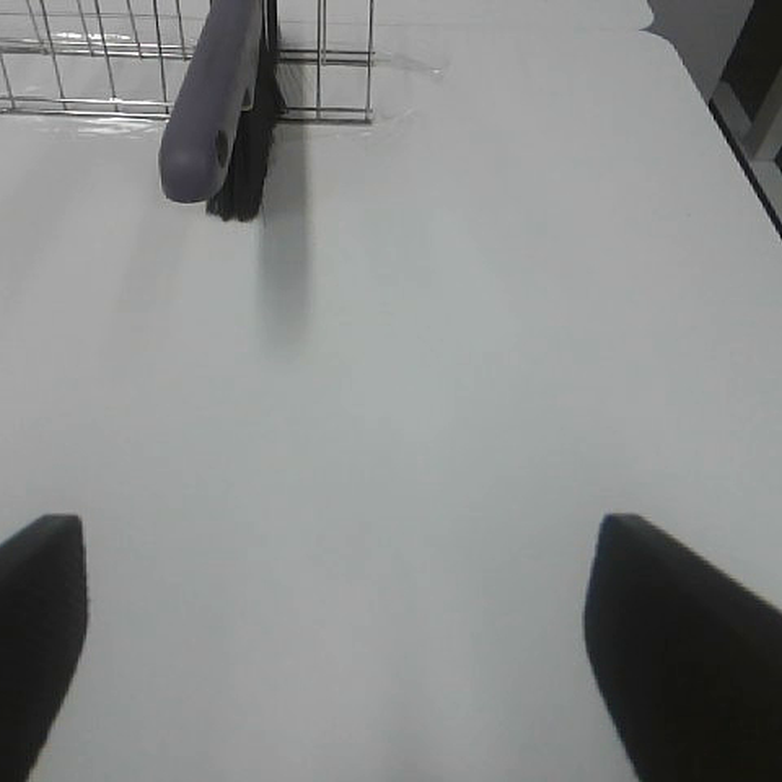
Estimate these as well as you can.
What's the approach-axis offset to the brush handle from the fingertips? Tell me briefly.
Something like 12 inches.
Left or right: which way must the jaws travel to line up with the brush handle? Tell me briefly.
Easy: left.
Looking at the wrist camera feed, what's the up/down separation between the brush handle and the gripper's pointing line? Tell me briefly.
About 2 inches up.
